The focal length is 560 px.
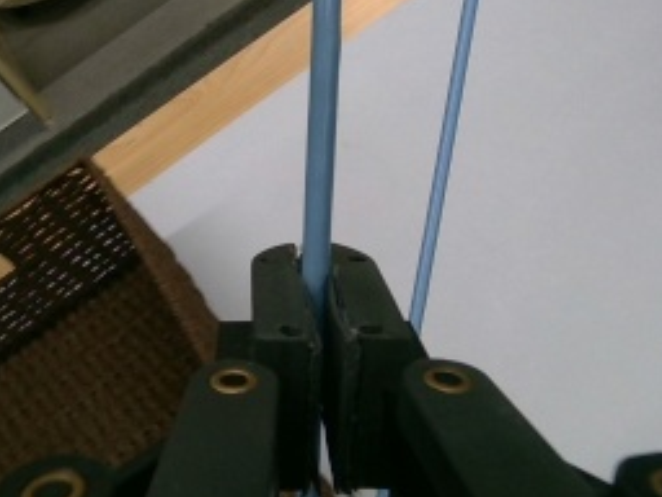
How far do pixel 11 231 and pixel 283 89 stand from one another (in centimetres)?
26.6

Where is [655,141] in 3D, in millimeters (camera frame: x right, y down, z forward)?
(222, -74, 423)

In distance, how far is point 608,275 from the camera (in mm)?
383

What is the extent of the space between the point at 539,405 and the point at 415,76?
0.280 meters

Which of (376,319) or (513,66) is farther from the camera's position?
(513,66)

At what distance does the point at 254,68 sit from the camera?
556 mm

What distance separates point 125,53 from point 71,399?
1.332m

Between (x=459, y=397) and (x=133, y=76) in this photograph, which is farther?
(x=133, y=76)

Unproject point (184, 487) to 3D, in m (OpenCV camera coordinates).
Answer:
(-0.014, 0.024, 0.054)

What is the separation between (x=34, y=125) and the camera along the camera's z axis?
1.407 metres

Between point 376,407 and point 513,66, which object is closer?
point 376,407

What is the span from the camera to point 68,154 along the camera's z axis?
1414 mm

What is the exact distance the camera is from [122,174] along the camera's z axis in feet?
1.713

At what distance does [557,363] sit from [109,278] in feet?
1.080

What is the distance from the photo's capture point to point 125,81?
1441mm

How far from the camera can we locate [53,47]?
157.7 centimetres

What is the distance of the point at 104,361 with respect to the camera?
0.407m

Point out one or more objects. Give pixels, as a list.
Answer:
- blue wire (321, 143)
